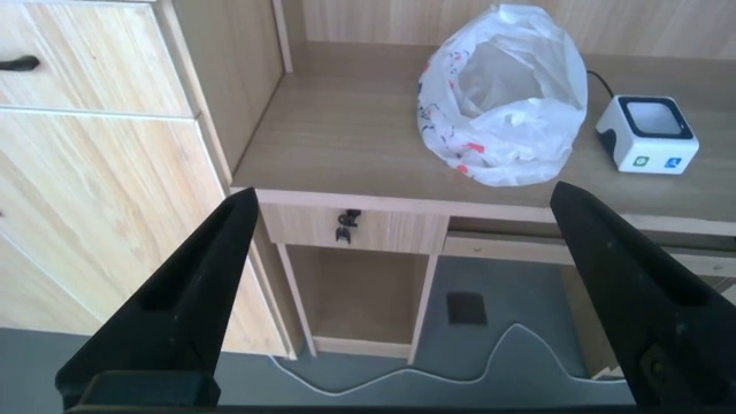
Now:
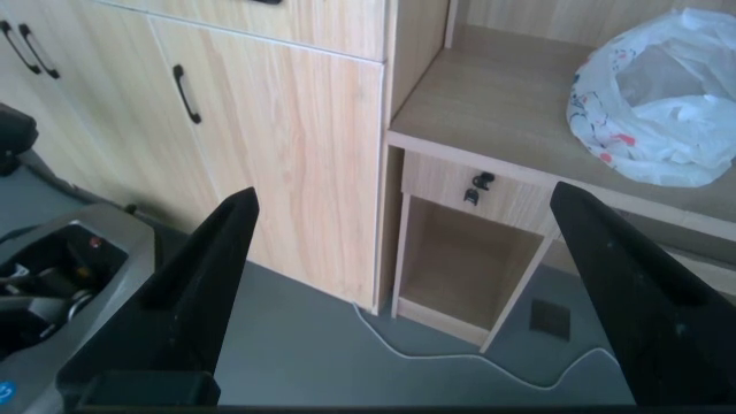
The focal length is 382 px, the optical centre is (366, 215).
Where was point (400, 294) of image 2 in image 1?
[313, 334]
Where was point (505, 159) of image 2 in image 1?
[363, 192]
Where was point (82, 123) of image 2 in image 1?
out of view
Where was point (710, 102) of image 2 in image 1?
[535, 105]
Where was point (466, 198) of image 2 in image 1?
[338, 237]
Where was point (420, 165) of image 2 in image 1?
[280, 214]
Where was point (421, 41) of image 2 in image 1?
[247, 77]
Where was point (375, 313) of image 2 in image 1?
[293, 357]
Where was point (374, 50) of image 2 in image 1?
[178, 105]
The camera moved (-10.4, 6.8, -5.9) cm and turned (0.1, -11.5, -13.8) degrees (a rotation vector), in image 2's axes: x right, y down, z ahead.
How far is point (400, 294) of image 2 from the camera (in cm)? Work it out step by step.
In image 1: (313, 334)
Lens distortion: small
Corrected for the turn = (313, 334) rotated by (-0.1, 11.5, 13.8) degrees = (363, 326)
Parallax in x = 363 - 400 = -37 px
Pixels from centre = 363 - 366 = -3 px
Depth = (focal length × move right - pixels from centre × move ahead) / parallax = (382 × (-10.4) - (-3) × (-5.9)) / (-37) = (-3972.8 - 17.7) / (-37) = -3990.5 / (-37) = 107.9 cm
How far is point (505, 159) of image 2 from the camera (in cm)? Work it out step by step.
In image 1: (363, 192)
Lens distortion: small
Corrected for the turn = (363, 192) rotated by (-0.1, 11.5, 13.8) degrees = (446, 201)
Parallax in x = 446 - 505 = -59 px
Pixels from centre = 446 - 366 = 80 px
Depth = (focal length × move right - pixels from centre × move ahead) / parallax = (382 × (-10.4) - 80 × (-5.9)) / (-59) = (-3972.8 - (-472)) / (-59) = -3500.8 / (-59) = 59.3 cm
